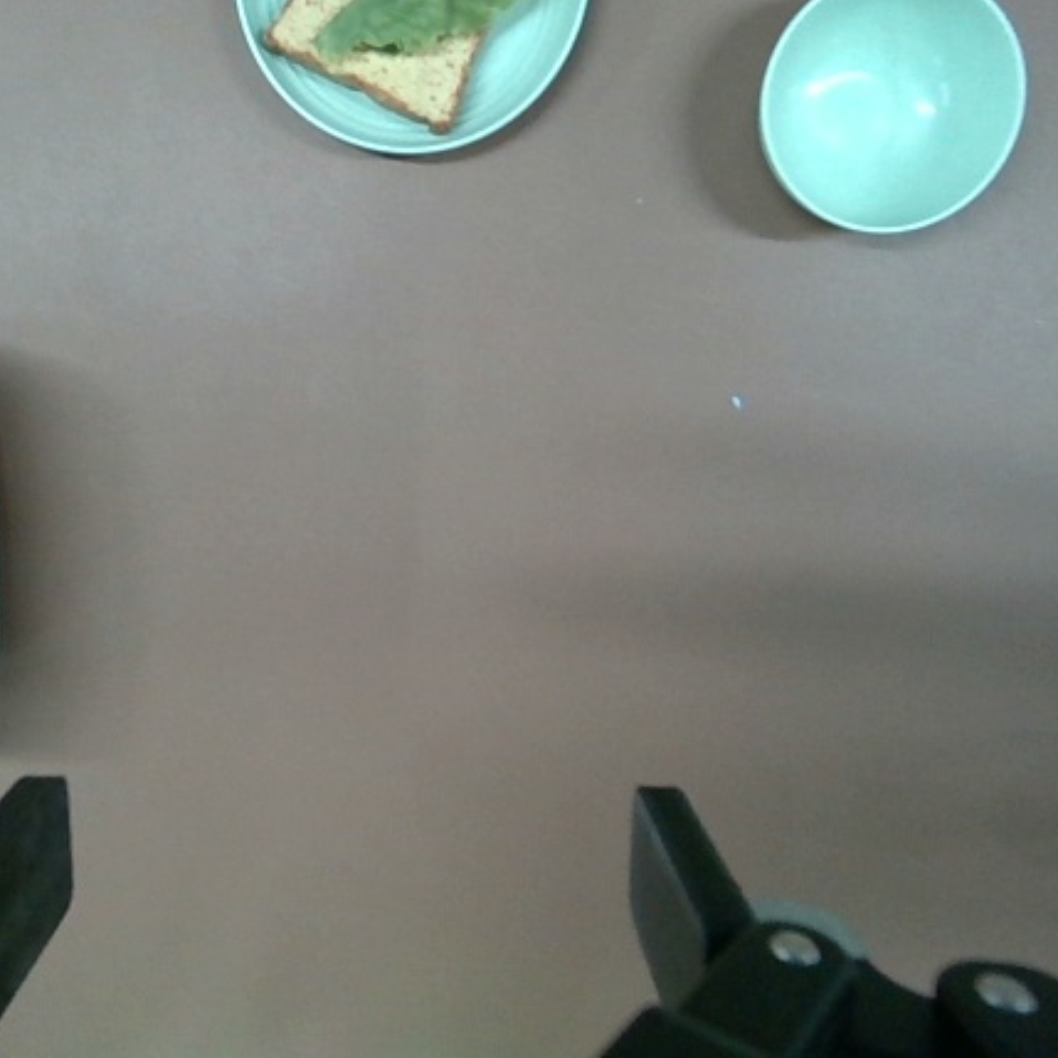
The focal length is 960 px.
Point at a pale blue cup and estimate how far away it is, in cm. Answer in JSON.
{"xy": [893, 77], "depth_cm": 53.9}
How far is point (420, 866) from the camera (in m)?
0.650
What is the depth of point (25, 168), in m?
0.585
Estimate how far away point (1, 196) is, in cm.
58.8
